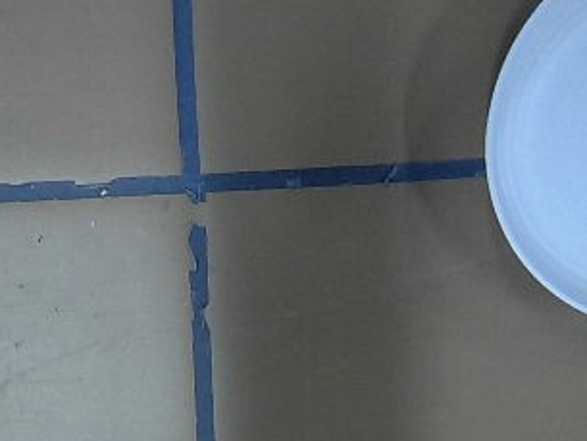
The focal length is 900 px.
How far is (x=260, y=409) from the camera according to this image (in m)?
0.506

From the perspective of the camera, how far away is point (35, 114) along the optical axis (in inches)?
18.33

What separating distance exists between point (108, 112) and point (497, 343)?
248mm

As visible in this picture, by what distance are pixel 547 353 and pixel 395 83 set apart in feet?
0.569

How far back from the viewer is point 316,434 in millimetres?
512

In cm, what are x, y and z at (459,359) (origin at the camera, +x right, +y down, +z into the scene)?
(9.2, 7.8, 51.4)

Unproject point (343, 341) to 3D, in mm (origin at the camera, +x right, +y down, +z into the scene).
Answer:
(28, 68, 505)

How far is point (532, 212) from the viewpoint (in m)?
0.499

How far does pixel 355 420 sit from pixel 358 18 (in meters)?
0.219

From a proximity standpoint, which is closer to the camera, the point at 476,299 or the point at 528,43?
the point at 528,43

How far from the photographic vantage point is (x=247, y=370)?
1.644 feet

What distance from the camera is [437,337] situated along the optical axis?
0.511 metres

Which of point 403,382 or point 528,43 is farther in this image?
point 403,382

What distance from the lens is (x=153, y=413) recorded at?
1.636 ft

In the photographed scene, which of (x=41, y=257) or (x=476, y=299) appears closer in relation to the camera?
(x=41, y=257)

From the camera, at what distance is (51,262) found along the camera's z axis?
1.571 feet

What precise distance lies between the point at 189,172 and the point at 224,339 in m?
0.095

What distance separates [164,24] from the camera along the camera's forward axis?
0.466m

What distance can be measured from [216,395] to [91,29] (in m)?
0.209

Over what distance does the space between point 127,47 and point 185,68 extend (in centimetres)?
3.1

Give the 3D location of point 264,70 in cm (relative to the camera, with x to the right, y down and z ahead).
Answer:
(-1.5, -7.7, 47.6)
